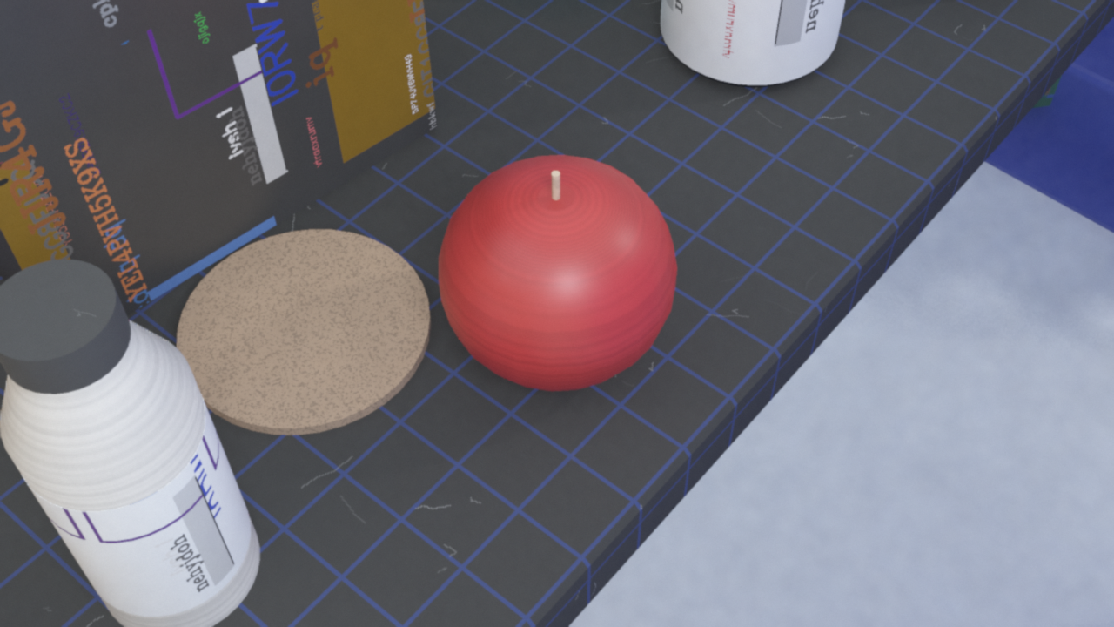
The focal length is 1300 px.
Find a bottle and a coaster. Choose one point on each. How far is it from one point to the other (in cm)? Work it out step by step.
Bottle: pixel (121, 451), depth ≈ 31.3 cm
Coaster: pixel (305, 331), depth ≈ 44.8 cm
Difference across the image ≈ 3.3 cm
Depth difference = 44.8 − 31.3 = 13.5 cm
Total distance = √(difference across the image² + depth difference²) = √(3.3² + 13.5²) = 13.9 cm
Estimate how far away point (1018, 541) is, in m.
1.387
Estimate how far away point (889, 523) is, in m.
1.402
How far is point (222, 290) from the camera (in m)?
0.460
